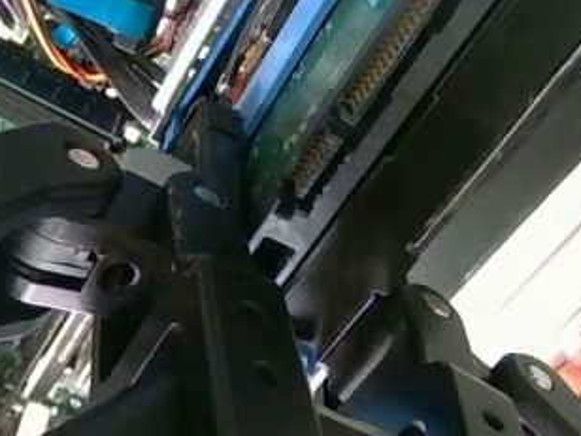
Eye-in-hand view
- camera to pixel (380, 153) distance pls
(Unit: meters)
- 0.126 m.
- Estimate depth: pixel (427, 376). (Unit: meters)
- 0.105 m.
- Judging from the image, how far is pixel (427, 376) from pixel (351, 195) in meters?
- 0.036 m.
